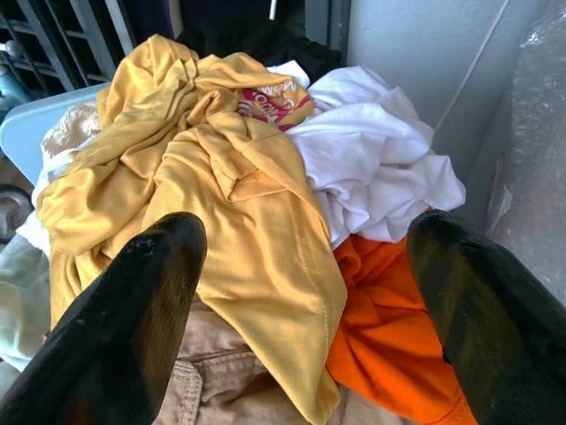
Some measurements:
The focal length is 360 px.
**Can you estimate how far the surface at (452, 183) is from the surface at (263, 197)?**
6.0 in

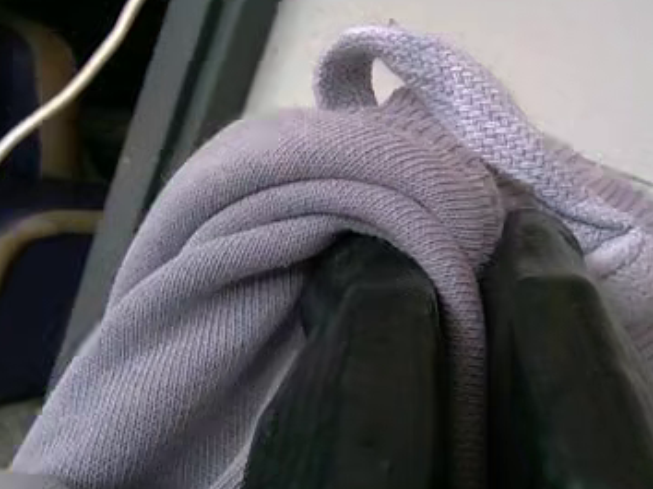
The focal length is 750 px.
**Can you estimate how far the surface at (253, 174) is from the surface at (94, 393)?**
1.2 in

